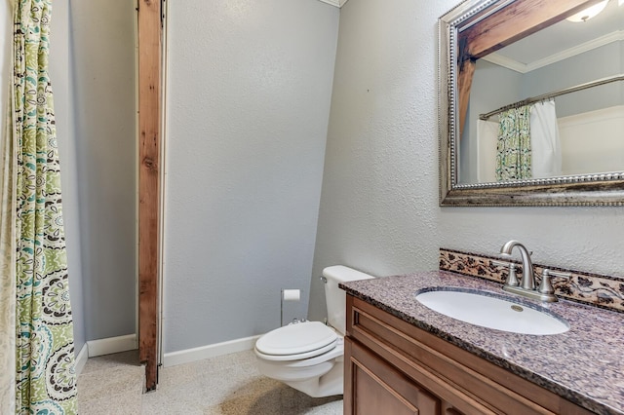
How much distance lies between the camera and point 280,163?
7.06ft

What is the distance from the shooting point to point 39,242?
967 mm

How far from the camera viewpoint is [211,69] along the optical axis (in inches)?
71.7

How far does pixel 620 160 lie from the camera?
84 centimetres

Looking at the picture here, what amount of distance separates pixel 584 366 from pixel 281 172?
1.86 meters

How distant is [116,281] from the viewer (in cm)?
202

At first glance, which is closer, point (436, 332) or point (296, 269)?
point (436, 332)

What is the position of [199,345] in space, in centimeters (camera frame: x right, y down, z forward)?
(-81, 100, 210)

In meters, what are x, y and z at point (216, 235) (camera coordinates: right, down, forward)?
(-0.67, 0.20, 2.06)

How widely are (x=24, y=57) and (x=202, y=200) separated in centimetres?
114

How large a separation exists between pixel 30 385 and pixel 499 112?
196 cm

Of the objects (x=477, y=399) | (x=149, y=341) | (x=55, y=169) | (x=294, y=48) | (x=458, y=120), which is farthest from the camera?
(x=294, y=48)

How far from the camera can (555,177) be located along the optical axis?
983 mm

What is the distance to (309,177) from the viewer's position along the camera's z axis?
228 centimetres

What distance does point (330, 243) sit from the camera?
222 centimetres

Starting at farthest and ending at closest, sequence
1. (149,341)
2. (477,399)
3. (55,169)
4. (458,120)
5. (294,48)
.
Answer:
(294,48)
(149,341)
(458,120)
(55,169)
(477,399)

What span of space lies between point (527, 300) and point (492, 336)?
37 cm

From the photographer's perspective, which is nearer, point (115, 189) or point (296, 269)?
point (115, 189)

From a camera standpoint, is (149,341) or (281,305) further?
(281,305)

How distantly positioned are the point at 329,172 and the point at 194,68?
1136mm

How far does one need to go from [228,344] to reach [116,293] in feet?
2.84

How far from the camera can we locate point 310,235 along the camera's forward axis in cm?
239

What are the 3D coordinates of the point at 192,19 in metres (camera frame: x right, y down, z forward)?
(-0.71, -1.11, 1.72)
